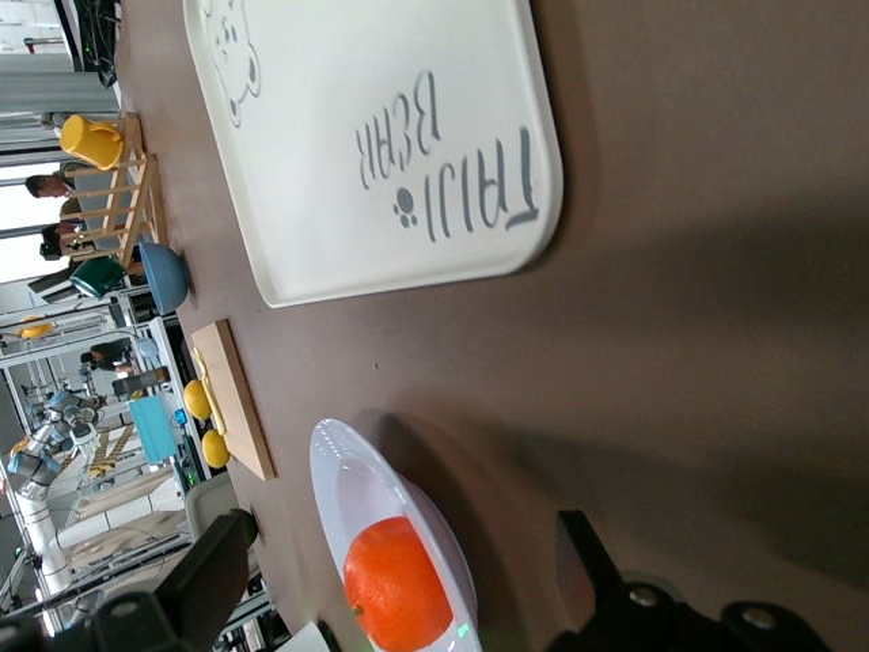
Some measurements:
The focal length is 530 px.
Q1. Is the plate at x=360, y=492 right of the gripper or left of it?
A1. left

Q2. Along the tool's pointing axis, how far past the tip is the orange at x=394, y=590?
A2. 11.4cm

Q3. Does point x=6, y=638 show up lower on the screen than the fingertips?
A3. yes

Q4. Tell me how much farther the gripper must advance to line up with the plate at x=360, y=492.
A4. 21.2cm

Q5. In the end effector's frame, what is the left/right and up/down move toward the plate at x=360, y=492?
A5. left by 4.4cm, down by 8.5cm

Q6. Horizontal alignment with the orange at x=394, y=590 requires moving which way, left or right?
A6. left

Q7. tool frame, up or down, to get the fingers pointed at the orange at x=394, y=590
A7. down

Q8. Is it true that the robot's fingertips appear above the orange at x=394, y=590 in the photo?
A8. yes

